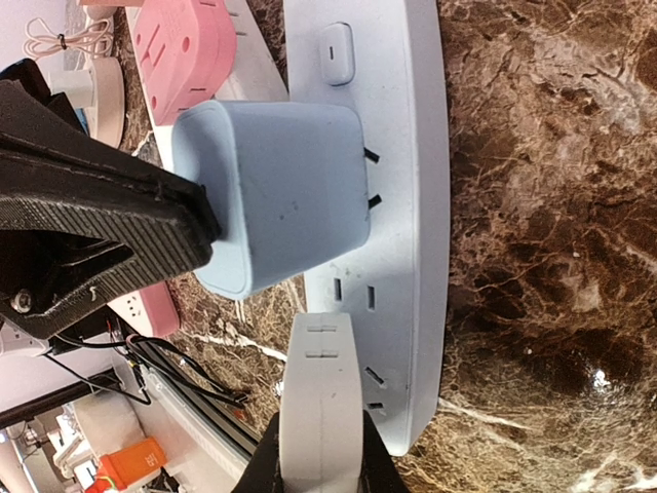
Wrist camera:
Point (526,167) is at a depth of 0.087 meters.
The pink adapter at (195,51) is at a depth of 0.102 meters.
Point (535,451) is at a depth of 0.100 meters.
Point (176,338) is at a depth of 0.316 meters.
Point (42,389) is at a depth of 0.589 meters.
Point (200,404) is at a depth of 0.326 meters.
